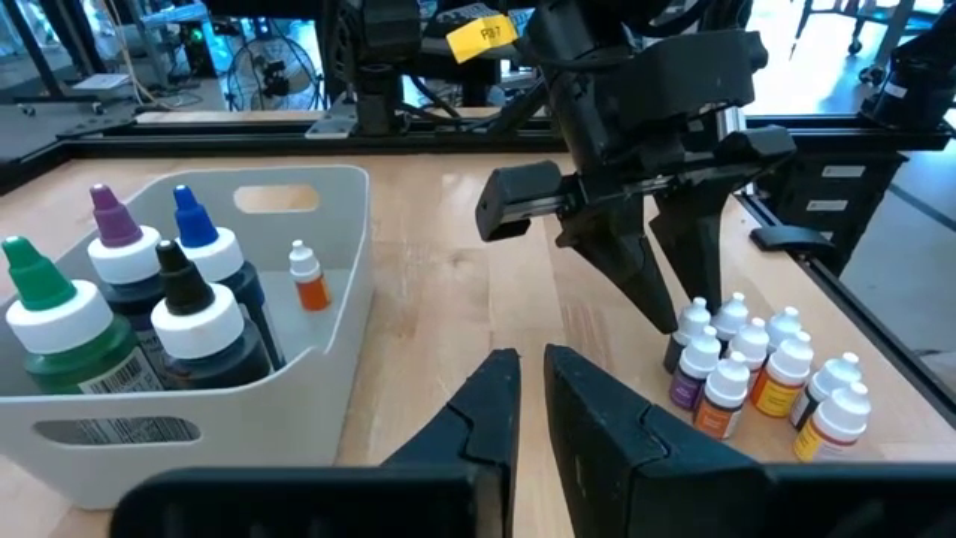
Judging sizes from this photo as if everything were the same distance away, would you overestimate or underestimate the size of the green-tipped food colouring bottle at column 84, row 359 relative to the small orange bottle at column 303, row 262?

overestimate

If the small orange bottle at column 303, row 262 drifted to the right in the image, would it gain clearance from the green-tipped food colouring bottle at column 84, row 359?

yes

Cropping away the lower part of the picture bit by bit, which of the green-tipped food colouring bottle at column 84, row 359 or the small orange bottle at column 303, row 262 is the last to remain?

the small orange bottle

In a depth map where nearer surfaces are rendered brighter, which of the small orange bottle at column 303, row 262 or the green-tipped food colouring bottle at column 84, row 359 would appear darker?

the small orange bottle

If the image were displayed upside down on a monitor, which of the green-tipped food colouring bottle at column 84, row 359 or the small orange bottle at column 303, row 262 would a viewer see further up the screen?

the green-tipped food colouring bottle

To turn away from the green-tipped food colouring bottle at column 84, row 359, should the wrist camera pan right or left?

right

